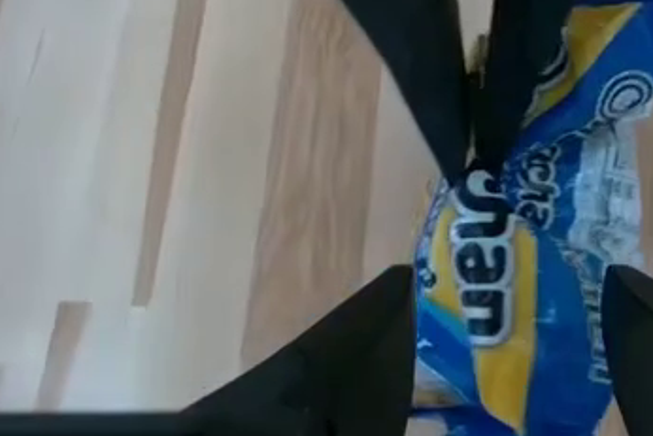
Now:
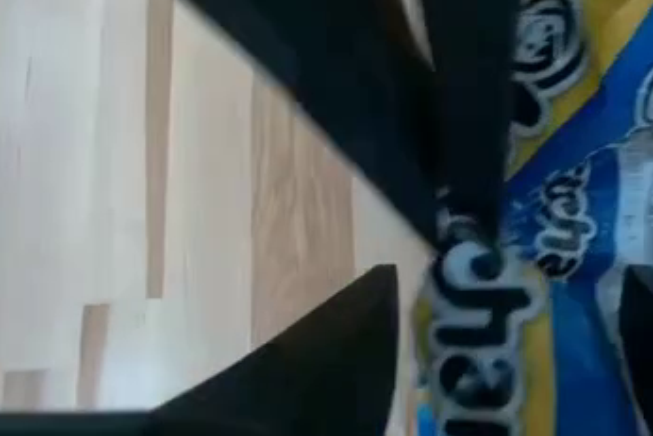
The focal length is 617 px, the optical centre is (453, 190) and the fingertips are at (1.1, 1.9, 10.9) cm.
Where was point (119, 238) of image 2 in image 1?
[111, 236]
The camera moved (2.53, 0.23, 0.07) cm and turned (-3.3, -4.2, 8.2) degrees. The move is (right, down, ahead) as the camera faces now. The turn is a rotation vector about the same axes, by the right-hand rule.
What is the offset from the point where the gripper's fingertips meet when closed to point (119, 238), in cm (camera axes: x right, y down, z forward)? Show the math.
Match in image 1: (111, 236)
Lens distortion: small
Corrected for the turn = (111, 236) rotated by (3.3, 4.2, -8.2) degrees = (176, 243)
Parallax in x = 176 − 119 = 57 px
Pixels from centre = 176 − 453 = -277 px
Depth = (focal length × move right − pixels from centre × move ahead) ÷ parallax = (617 × 2.53 − (-277) × 0.07) ÷ 57 = (1561.01 − (-19.39)) ÷ 57 = 1580.4 ÷ 57 = 27.7 cm
Right of the camera = (x − centre x) × depth ÷ focal length = (119 − 453) × 27.7 ÷ 617 = -15.0 cm
Down from the camera = (y − centre y) × depth ÷ focal length = (238 − 190) × 27.7 ÷ 617 = 2.2 cm
Offset = (right, down, depth) − fingertips = (-15.0, 2.2, 27.7) − (1.1, 1.9, 10.9) = (-16.1, 0.3, 16.8) cm
Is that point where the fingertips would close? no
